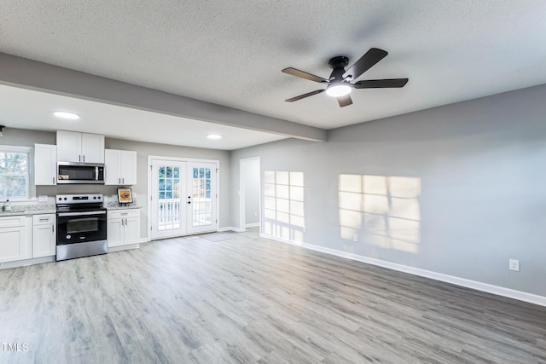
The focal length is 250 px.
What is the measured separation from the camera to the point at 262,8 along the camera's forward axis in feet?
5.02

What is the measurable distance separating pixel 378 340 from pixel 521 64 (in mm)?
2864

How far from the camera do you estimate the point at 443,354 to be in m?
2.00

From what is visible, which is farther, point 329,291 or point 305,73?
point 329,291

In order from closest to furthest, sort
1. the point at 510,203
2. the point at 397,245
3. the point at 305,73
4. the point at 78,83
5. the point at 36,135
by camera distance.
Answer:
1. the point at 305,73
2. the point at 78,83
3. the point at 510,203
4. the point at 397,245
5. the point at 36,135

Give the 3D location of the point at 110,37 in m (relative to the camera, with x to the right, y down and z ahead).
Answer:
(-1.20, -1.07, 1.82)

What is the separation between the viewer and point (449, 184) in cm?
344

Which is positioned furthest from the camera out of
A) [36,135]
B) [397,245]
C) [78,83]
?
[36,135]

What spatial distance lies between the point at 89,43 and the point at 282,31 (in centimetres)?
149

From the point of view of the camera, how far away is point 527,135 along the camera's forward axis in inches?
113

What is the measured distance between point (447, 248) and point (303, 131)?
2.83 meters

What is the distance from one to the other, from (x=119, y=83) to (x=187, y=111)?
73 cm

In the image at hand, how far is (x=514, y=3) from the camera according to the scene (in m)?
1.52

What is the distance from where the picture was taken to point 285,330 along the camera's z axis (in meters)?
2.34

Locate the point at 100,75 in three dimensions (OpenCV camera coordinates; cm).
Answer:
(-169, -104, 241)

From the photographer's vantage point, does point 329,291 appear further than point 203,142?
No

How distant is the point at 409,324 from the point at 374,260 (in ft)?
5.95

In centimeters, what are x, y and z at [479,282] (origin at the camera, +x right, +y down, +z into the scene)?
(266, 130, 317)

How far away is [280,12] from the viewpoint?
157 cm

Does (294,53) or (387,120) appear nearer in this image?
(294,53)

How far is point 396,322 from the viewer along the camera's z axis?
2.45m

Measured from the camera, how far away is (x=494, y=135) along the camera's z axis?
3.09m

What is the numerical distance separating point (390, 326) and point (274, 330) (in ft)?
3.70
